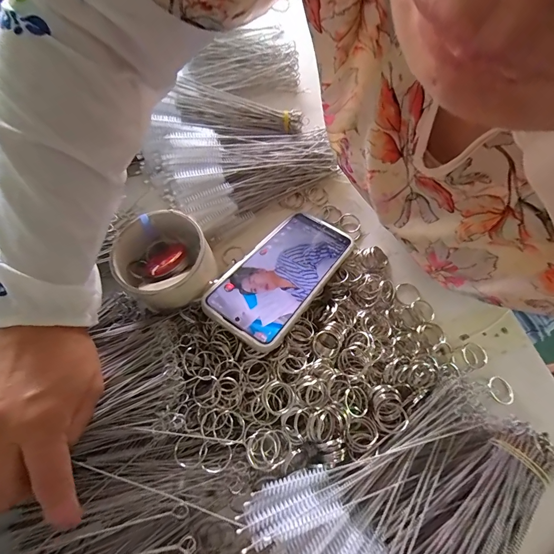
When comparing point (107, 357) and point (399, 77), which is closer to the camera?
point (399, 77)

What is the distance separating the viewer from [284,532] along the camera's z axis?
0.21 meters

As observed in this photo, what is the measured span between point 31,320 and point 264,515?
205mm

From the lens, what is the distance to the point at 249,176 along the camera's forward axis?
13.99 inches

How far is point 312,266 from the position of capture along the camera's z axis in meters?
0.32

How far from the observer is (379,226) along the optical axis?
1.208 feet

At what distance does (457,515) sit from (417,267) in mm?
218

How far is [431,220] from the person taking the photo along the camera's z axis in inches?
9.60

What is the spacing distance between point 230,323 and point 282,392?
0.07 meters

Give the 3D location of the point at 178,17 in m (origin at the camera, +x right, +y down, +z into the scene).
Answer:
(-0.063, -0.165, 0.202)

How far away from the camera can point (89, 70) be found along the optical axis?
206mm

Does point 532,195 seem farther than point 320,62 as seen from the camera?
No

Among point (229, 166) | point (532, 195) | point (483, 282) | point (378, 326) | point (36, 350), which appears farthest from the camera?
point (229, 166)

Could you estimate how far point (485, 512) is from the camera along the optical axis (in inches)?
8.81

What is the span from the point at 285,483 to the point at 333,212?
0.906 feet

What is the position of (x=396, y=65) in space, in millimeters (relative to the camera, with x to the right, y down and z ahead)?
(75, -132, 198)

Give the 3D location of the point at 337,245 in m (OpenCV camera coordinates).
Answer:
(0.064, -0.033, 0.339)

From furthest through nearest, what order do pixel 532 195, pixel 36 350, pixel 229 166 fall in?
pixel 229 166
pixel 36 350
pixel 532 195

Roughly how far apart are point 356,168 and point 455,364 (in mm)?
207

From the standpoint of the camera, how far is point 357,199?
381 millimetres

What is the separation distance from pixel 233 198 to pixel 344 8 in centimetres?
19.6

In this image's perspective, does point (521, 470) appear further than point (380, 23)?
Yes

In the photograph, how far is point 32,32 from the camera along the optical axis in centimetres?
18.9
